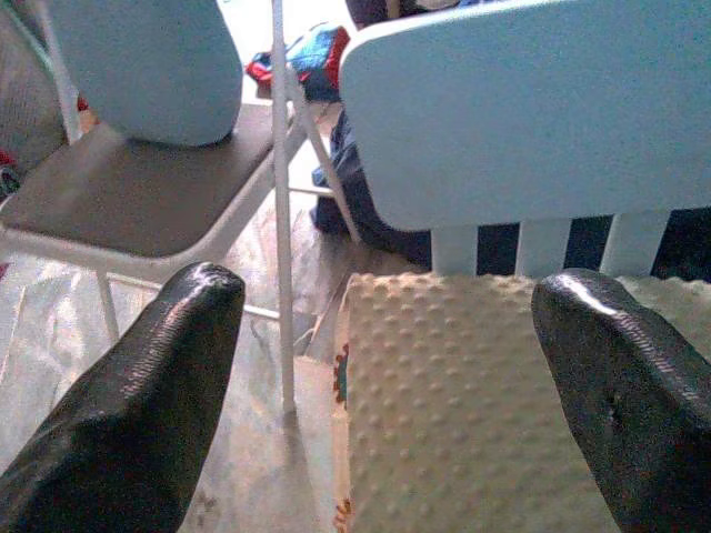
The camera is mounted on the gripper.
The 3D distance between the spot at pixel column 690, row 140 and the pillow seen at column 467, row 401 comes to 28.8 cm.
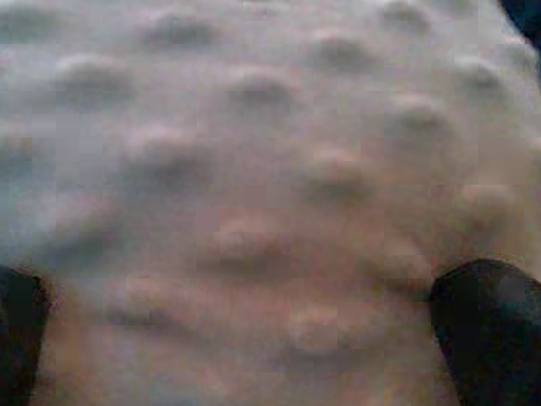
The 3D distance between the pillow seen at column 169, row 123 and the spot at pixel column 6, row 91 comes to 2.8 cm.
